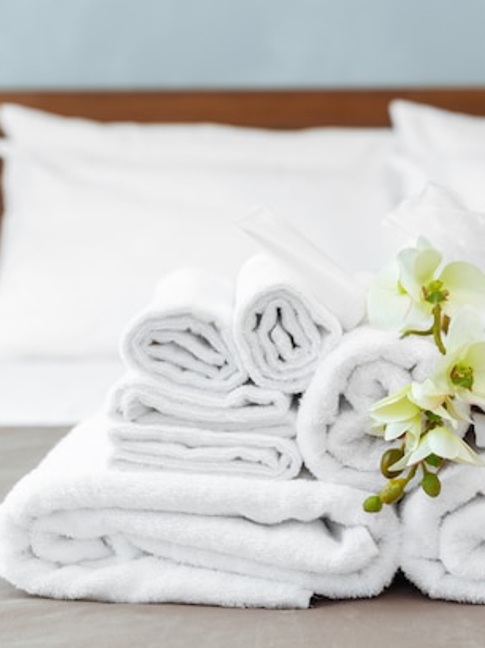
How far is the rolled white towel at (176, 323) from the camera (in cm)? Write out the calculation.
Edge pixels: (121, 354), (236, 354)
Real span ≈ 9.5 cm
Apparent span = 236 - 121 = 115 px
Focal length ≈ 1310 px
Distance from the camera = focal length × real span / apparent span = 1310 × 9.5 / 115 = 108.2 cm
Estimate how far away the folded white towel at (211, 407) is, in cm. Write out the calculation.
Edge pixels: (109, 397), (293, 413)
Real span ≈ 15.2 cm
Apparent span = √((293 - 109)² + (413 - 397)²) = 185 px
Distance from the camera = focal length × real span / apparent span = 1310 × 15.2 / 185 = 107.6 cm
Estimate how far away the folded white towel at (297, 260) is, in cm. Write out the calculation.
Edge pixels: (253, 210), (364, 319)
Real span ≈ 13.5 cm
Apparent span = √((364 - 253)² + (319 - 210)²) = 156 px
Distance from the camera = focal length × real span / apparent span = 1310 × 13.5 / 156 = 113.4 cm
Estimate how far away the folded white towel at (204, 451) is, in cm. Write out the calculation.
Edge pixels: (109, 444), (302, 459)
Real span ≈ 15.7 cm
Apparent span = √((302 - 109)² + (459 - 444)²) = 194 px
Distance from the camera = focal length × real span / apparent span = 1310 × 15.7 / 194 = 106.0 cm
